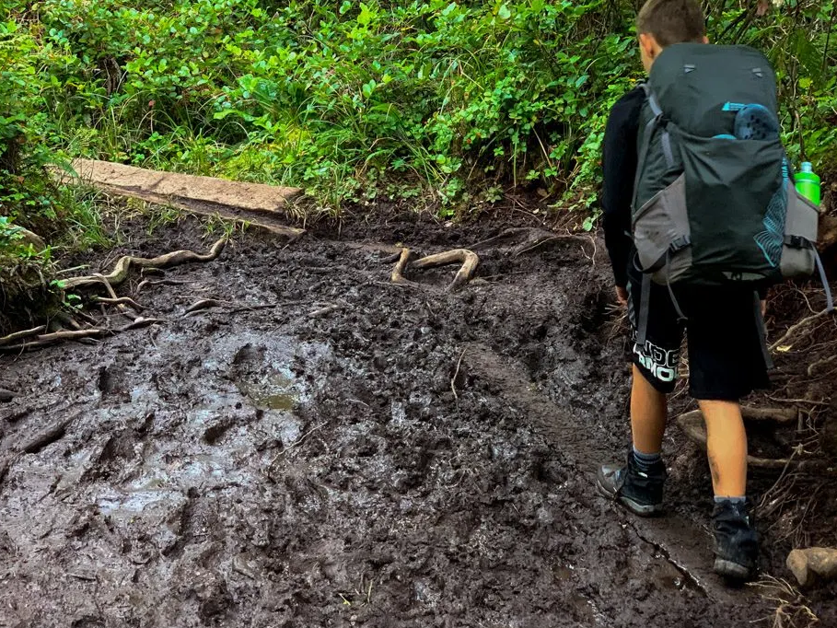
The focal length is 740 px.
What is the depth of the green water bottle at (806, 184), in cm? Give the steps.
Endpoints: (810, 161), (816, 206)
Actual span ≈ 15.0 cm
Apparent span = √((816 − 810)² + (206 − 161)²) = 45 px
Depth = focal length × actual span / apparent span = 740 × 15.0 / 45 = 246.7 cm
